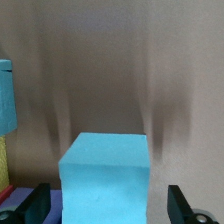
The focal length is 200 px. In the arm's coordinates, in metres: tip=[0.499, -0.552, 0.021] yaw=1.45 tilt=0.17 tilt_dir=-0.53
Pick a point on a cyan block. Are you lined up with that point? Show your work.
Cyan block: at (105, 185)
Spot straight below the gripper: (109, 195)
Gap right in the image: about 0.002 m
Gap up in the image: about 0.031 m
Image right, in the arm's axes = (cos(yaw), sin(yaw)) = (cos(1.45), sin(1.45)) = (0.121, 0.993)
Image up, in the arm's axes = (-sin(yaw), cos(yaw)) = (-0.993, 0.121)
Move = gap right * image right + gap up * image up = 0.002 * (0.121, 0.993) + 0.031 * (-0.993, 0.121) = (-0.031, 0.006) m
Target = tip + move = (0.499, -0.552) + (-0.031, 0.006) = (0.468, -0.546) m
Distance to move = sqrt((-0.031)^2 + 0.006^2) = 0.032 m
Lined up (within 0.02 m)? 0.032 >= 0.02, so no
